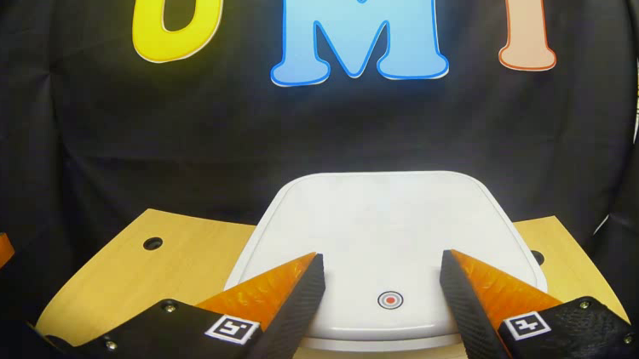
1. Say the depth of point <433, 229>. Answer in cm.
18
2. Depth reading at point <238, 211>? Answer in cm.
62
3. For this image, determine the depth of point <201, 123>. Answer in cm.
53
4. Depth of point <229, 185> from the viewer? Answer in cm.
59
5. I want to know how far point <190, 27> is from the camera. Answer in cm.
42
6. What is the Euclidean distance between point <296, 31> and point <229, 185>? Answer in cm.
38
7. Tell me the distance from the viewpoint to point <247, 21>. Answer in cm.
41
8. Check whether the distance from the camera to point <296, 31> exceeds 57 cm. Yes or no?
No
